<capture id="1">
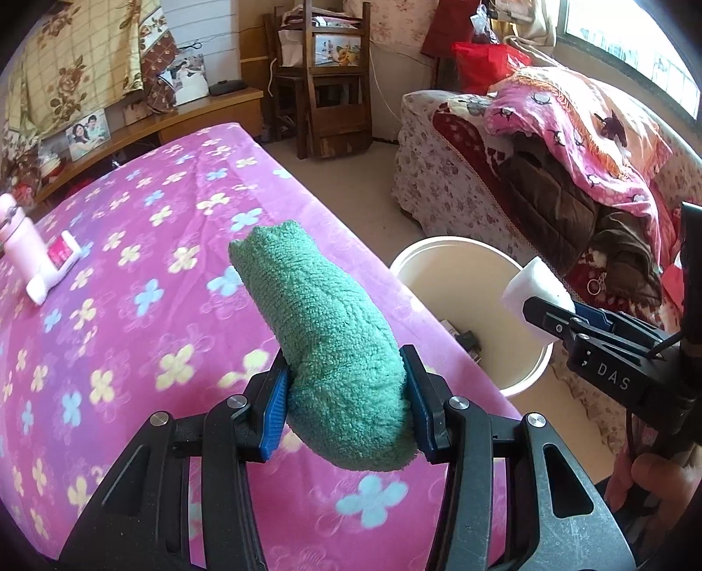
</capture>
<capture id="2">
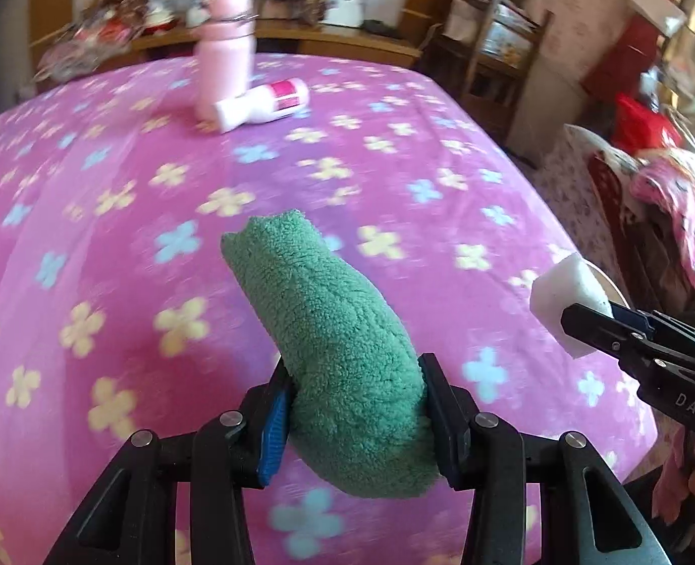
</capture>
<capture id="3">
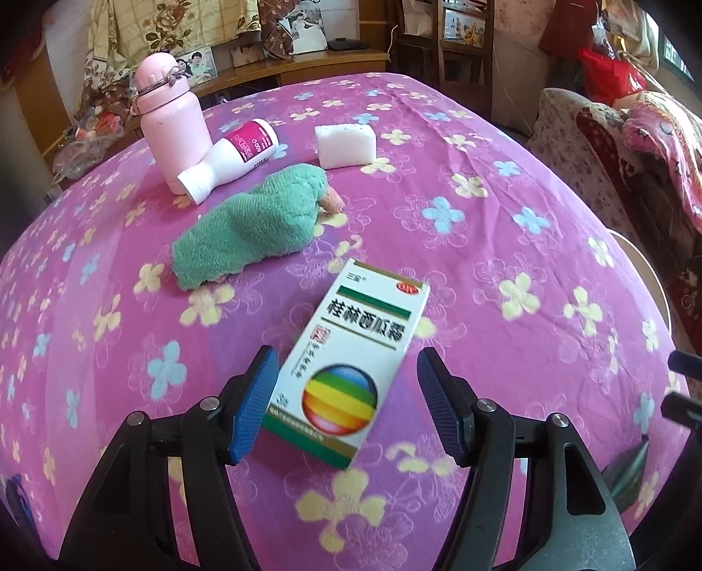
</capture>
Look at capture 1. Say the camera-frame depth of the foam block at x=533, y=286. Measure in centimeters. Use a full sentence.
The z-distance from the camera to the foam block at x=533, y=286 is 15.5 centimetres.

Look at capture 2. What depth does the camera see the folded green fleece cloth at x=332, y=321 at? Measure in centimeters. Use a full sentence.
The folded green fleece cloth at x=332, y=321 appears at a camera distance of 9.7 centimetres.

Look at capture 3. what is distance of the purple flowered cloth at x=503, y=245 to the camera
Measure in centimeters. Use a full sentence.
The purple flowered cloth at x=503, y=245 lies at roughly 19.3 centimetres from the camera.

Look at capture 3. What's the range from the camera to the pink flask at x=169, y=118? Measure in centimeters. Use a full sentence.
The depth of the pink flask at x=169, y=118 is 18.0 centimetres.

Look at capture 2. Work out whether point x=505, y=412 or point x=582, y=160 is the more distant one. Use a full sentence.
Of the two, point x=505, y=412 and point x=582, y=160, the farther is point x=582, y=160.

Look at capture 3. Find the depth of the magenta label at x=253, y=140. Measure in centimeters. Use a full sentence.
The magenta label at x=253, y=140 lies at roughly 23.4 centimetres from the camera.

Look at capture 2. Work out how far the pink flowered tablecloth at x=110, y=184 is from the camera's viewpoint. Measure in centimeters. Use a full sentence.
Seen from the camera, the pink flowered tablecloth at x=110, y=184 lies at a depth of 23.7 centimetres.

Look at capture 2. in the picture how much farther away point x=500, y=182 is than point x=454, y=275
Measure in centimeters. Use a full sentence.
The camera's distance to point x=500, y=182 is greater than its distance to point x=454, y=275 by 12.6 centimetres.

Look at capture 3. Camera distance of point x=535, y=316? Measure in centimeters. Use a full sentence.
Point x=535, y=316 appears at a camera distance of 15.7 centimetres.

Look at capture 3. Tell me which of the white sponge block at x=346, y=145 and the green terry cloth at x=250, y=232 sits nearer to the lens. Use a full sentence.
Comparing how far the white sponge block at x=346, y=145 and the green terry cloth at x=250, y=232 are from the camera, the nearer is the green terry cloth.

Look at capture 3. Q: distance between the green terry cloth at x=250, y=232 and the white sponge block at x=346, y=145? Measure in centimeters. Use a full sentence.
The white sponge block at x=346, y=145 lies at a distance from the green terry cloth at x=250, y=232 of about 13.9 centimetres.

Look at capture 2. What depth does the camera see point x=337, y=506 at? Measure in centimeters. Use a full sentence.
The estimated depth of point x=337, y=506 from the camera is 13.7 centimetres.

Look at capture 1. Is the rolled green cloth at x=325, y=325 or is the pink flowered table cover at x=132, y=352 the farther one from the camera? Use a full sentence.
Between the pink flowered table cover at x=132, y=352 and the rolled green cloth at x=325, y=325, the one that lies farther from the camera is the pink flowered table cover.

